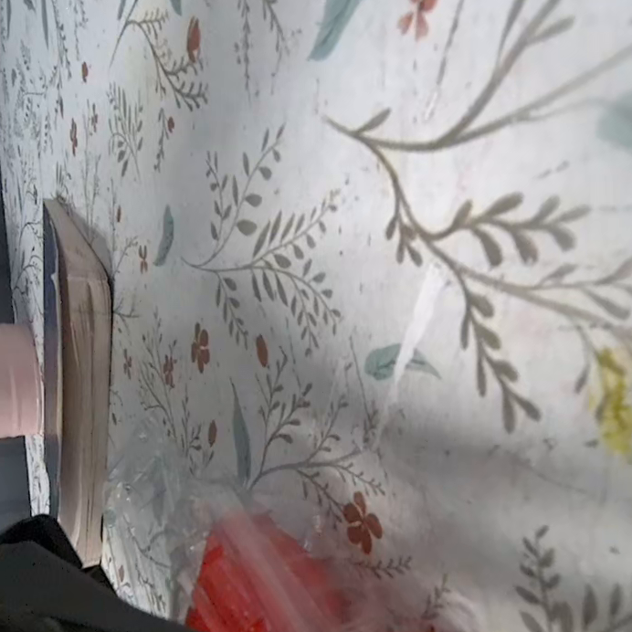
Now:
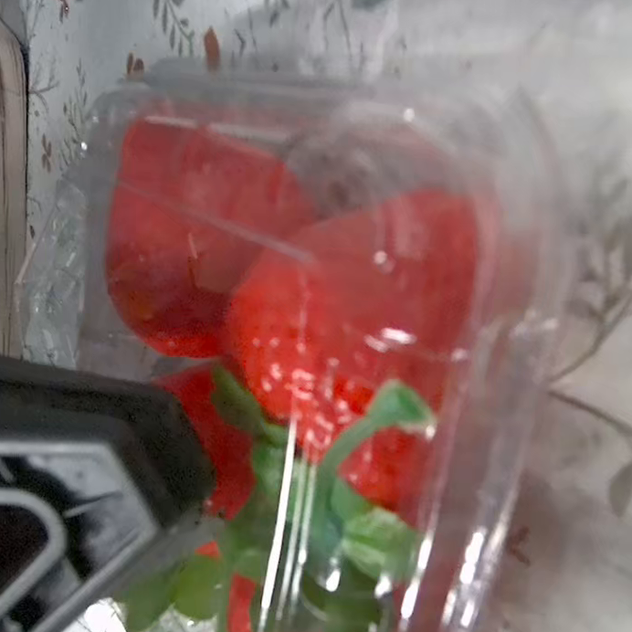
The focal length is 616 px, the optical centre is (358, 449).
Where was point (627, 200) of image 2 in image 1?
[561, 590]
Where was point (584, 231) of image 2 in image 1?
[533, 600]
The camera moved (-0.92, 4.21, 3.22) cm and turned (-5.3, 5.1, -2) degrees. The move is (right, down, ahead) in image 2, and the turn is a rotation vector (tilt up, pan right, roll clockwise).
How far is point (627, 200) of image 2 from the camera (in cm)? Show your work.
Match in image 1: (561, 590)
Lens distortion: small, but non-square pixels can throw off triangulation
Estimated depth ≈ 7.6 cm
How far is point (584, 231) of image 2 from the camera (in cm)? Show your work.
Match in image 1: (533, 600)
Lens distortion: small, but non-square pixels can throw off triangulation
Estimated depth ≈ 8.1 cm
